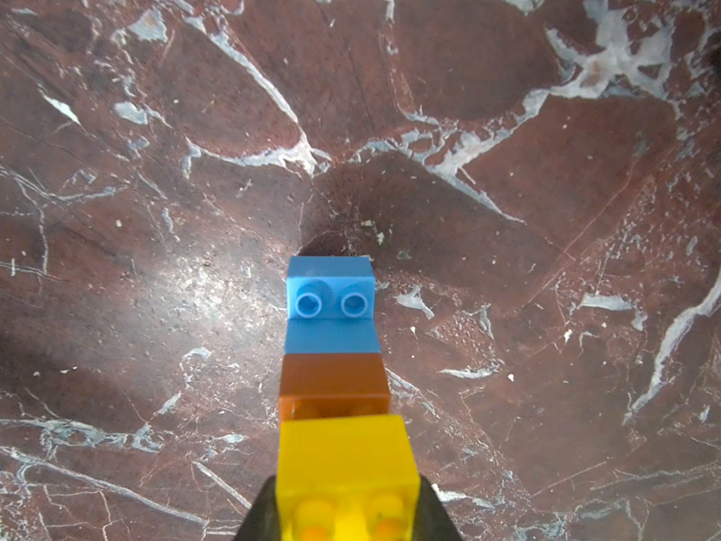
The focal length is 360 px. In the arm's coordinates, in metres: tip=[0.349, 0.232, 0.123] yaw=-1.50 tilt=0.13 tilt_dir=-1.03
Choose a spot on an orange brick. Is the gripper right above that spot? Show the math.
Orange brick: at (329, 384)
Where the gripper would land: (346, 494)
Offset right in the picture ≈ -0.004 m
Offset up in the picture ≈ 0.019 m
Picture right, in the arm's axes = (cos(yaw), sin(yaw)) = (cos(-1.50), sin(-1.50)) = (0.071, -0.997)
Picture up, in the arm's axes = (-sin(yaw), cos(yaw)) = (0.997, 0.071)
Move = offset right × picture right + offset up × picture up = -0.004 × (0.071, -0.997) + 0.019 × (0.997, 0.071) = (0.019, 0.005) m
Goal = tip + move = (0.349, 0.232) + (0.019, 0.005) = (0.368, 0.237) m
Length of the move = √(0.019² + 0.005²) = 0.01965 m
Lined up (within 0.02 m)? 0.01965 < 0.02, so yes
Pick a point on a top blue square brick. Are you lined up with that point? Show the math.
Top blue square brick: at (329, 284)
Where the gripper would land: (346, 494)
Offset right in the picture ≈ -0.001 m
Offset up in the picture ≈ 0.035 m
Picture right, in the arm's axes = (cos(yaw), sin(yaw)) = (cos(-1.50), sin(-1.50)) = (0.071, -0.997)
Picture up, in the arm's axes = (-sin(yaw), cos(yaw)) = (0.997, 0.071)
Move = offset right × picture right + offset up × picture up = -0.001 × (0.071, -0.997) + 0.035 × (0.997, 0.071) = (0.035, 0.003) m
Goal = tip + move = (0.349, 0.232) + (0.035, 0.003) = (0.384, 0.235) m
Length of the move = √(0.035² + 0.003²) = 0.035 m
Lined up (within 0.02 m)? 0.035 ≥ 0.02, so no
